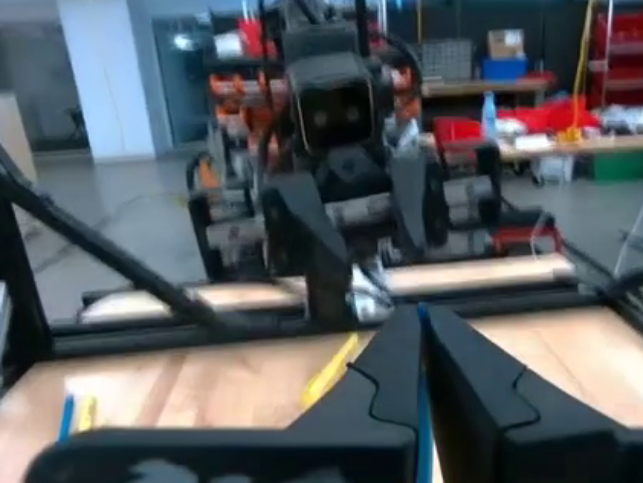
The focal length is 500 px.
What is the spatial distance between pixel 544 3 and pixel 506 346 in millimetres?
4687

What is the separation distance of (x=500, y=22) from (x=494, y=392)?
4.93 meters

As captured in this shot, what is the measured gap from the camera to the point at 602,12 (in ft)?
13.71

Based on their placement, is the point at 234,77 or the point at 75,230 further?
the point at 234,77

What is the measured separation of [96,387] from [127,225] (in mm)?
3413

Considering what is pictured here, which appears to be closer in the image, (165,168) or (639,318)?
(639,318)

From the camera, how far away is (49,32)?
4.88 meters

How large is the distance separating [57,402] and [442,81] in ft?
11.98

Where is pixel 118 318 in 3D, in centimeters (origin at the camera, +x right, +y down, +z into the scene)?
(-26.3, 10.1, 67.4)

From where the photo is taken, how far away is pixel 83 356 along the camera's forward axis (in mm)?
621

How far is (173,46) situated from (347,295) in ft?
16.43

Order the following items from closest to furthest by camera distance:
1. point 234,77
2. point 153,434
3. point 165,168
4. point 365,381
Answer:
point 153,434, point 365,381, point 234,77, point 165,168

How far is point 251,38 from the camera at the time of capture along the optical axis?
84.90 inches

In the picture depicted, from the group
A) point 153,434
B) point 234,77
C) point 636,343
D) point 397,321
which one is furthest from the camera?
point 234,77

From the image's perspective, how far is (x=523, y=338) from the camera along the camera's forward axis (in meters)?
0.56

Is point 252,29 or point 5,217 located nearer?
point 5,217

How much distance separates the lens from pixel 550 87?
3.86m

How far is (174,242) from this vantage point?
3.35m

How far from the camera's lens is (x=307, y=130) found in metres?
0.29

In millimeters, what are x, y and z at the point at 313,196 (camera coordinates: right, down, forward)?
(-3, -24, 267)

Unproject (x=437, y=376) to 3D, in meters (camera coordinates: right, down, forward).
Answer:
(0.020, 0.024, 0.085)

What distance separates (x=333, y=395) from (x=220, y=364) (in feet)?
1.78

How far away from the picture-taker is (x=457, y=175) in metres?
0.29
